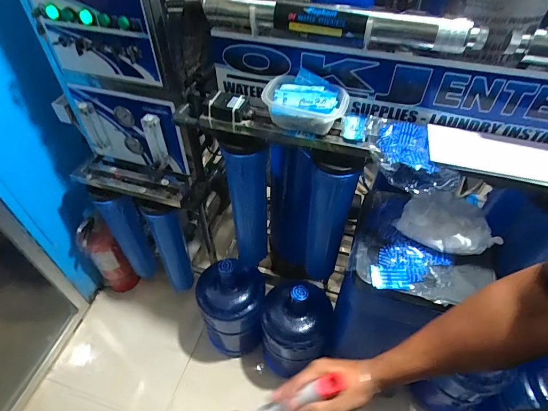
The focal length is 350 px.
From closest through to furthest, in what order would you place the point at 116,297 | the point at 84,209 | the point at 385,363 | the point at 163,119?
the point at 385,363 < the point at 163,119 < the point at 84,209 < the point at 116,297

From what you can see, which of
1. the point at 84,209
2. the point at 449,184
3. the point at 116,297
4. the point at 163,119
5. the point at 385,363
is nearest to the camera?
the point at 385,363

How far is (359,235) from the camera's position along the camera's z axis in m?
0.849

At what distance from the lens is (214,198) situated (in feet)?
5.673

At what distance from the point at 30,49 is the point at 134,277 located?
0.970 metres

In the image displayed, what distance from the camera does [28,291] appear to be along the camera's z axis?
162.9 centimetres

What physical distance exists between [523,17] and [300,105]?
17.53 inches

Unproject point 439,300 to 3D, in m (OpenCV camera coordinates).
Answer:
(0.361, 0.207, 0.752)

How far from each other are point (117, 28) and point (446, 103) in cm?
75.0

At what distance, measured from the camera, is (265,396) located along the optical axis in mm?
1300

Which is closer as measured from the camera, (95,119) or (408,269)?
(408,269)

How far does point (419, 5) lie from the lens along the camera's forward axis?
1.170m

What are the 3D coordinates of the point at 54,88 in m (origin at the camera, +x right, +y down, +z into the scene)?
(-0.635, -0.338, 1.000)

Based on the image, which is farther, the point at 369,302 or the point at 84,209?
the point at 84,209

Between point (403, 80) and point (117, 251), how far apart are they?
1.220 meters

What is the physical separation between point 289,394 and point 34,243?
42.41 inches

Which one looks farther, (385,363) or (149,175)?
(149,175)

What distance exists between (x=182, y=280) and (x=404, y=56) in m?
1.088

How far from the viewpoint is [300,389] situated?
540mm

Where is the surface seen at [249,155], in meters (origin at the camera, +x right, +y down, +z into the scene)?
(-0.058, -0.120, 0.822)

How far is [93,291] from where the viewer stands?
150.9 cm

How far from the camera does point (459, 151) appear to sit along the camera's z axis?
789 mm

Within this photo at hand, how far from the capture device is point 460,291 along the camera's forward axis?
75.3 cm
